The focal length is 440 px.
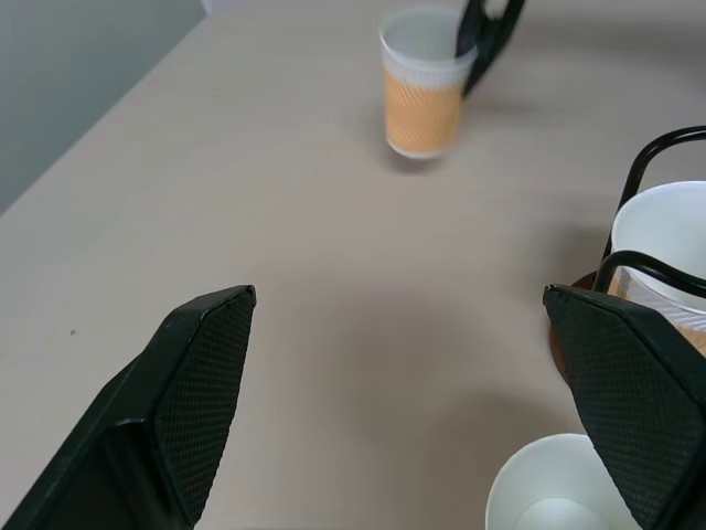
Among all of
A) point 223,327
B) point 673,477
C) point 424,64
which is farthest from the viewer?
point 424,64

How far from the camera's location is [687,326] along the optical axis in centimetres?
18.3

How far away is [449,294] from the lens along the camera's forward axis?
302 mm

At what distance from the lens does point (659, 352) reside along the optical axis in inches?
2.61

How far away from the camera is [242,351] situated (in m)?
0.10

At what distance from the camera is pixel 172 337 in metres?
0.07

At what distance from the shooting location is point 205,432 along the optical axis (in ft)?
0.24

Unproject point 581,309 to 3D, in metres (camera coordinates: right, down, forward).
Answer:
(0.047, 0.009, 0.089)

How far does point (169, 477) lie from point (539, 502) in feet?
0.68

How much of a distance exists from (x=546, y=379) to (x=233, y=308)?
0.731 ft

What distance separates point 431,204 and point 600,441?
28.4 centimetres

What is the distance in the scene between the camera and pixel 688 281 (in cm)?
16.3

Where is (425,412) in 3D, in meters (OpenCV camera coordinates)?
(0.043, 0.087, 0.259)

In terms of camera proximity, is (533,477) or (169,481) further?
(533,477)

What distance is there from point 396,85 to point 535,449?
25.0 centimetres

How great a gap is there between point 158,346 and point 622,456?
8.0 cm

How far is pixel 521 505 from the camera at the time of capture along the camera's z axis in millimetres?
203

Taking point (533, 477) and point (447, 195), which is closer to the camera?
point (533, 477)

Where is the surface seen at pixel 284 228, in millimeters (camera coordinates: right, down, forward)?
(-60, -34, 381)

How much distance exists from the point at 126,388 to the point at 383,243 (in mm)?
290

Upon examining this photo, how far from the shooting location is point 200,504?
0.07 metres

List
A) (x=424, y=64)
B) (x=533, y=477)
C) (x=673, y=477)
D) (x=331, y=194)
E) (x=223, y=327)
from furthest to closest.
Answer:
(x=331, y=194)
(x=424, y=64)
(x=533, y=477)
(x=223, y=327)
(x=673, y=477)
